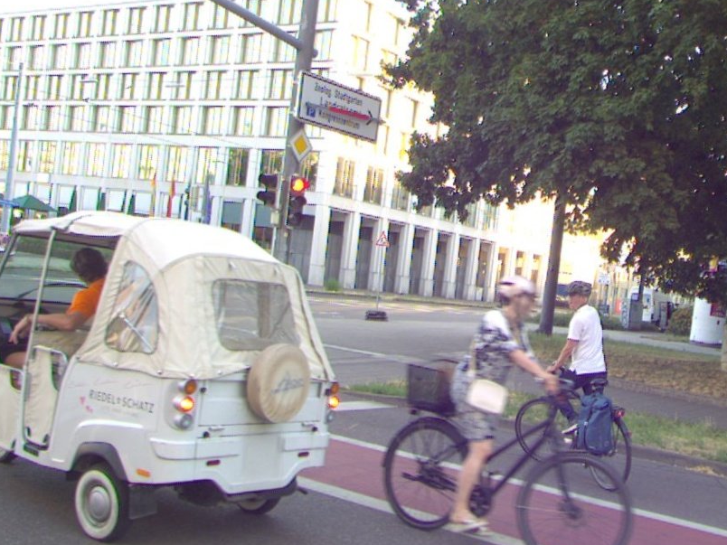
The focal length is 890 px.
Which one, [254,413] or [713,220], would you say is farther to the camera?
[713,220]

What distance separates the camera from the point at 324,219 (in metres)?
70.5

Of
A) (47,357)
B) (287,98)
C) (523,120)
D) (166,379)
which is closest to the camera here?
(166,379)

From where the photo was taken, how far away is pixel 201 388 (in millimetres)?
4739

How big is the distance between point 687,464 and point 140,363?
288 inches

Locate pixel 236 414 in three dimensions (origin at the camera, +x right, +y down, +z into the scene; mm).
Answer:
(-680, 746, 4967)

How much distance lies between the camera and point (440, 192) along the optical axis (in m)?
19.5

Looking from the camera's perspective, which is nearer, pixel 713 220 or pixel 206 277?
pixel 206 277

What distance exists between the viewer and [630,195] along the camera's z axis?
14.4 metres

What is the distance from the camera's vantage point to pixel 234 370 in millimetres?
4921

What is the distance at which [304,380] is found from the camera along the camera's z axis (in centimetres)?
516

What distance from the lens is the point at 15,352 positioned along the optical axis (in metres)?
6.27

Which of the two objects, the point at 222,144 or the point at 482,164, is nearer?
the point at 482,164

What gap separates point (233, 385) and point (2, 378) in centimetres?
170

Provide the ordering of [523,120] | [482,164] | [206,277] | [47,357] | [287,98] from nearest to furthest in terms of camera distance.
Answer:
[206,277] → [47,357] → [523,120] → [482,164] → [287,98]

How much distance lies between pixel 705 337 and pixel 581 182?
2399cm

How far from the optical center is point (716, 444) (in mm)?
10865

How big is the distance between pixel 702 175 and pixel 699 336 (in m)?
18.5

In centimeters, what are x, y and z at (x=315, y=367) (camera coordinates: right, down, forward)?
(-28, 55, 544)

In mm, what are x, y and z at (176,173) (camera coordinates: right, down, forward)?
(-16031, -8352, 81253)

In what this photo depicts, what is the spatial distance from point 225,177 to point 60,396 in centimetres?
7333

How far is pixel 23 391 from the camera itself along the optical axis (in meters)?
6.08

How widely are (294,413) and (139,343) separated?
917 millimetres
